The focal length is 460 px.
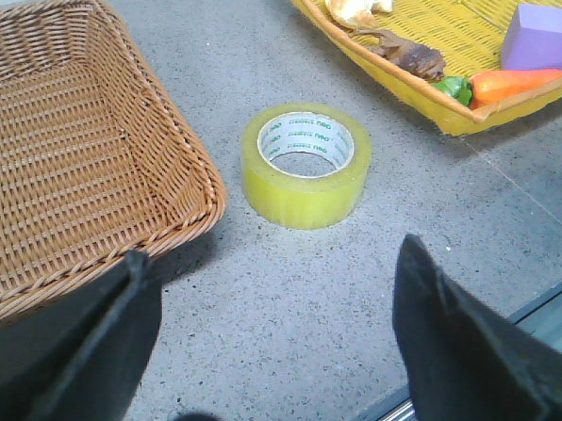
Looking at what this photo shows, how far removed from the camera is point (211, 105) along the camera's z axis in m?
0.488

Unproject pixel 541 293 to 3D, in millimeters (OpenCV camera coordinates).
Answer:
(199, 63, 357)

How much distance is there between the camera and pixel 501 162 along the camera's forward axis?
44.6 centimetres

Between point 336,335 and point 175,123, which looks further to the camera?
point 175,123

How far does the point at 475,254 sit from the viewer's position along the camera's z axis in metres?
0.377

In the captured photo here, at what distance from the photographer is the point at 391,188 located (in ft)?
1.379

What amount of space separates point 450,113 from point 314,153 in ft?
0.420

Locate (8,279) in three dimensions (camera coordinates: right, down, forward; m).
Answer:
(-0.191, 0.048, 0.335)

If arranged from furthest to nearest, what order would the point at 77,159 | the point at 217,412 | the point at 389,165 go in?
1. the point at 389,165
2. the point at 77,159
3. the point at 217,412

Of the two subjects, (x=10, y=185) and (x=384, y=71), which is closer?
(x=10, y=185)

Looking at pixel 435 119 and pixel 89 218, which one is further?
pixel 435 119

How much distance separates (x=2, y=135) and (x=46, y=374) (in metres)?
0.428

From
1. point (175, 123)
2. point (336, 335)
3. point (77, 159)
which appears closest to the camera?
point (336, 335)

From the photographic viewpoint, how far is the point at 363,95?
1.660ft

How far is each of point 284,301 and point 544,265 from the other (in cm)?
21.2

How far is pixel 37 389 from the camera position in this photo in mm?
68

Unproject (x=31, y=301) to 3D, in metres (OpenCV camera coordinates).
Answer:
(-0.141, 0.051, 0.269)

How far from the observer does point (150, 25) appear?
58.4cm

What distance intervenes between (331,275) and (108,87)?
0.284m

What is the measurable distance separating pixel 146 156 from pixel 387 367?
0.254m

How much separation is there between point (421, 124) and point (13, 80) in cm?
42.4

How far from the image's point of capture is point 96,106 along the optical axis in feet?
1.497

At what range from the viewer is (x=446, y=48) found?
562 mm
